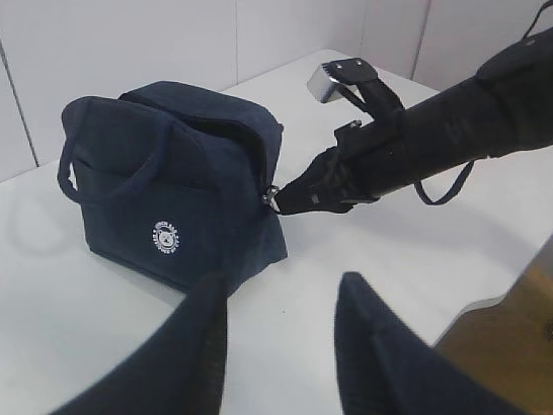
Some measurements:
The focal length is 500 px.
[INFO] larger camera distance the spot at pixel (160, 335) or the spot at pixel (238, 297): The spot at pixel (238, 297).
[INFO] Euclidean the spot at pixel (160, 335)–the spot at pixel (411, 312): 52 cm.
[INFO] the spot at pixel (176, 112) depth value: 45 cm.
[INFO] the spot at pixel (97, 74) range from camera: 71 cm.
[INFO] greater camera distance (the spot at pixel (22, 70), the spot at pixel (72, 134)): The spot at pixel (22, 70).
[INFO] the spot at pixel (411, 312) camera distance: 57 cm.
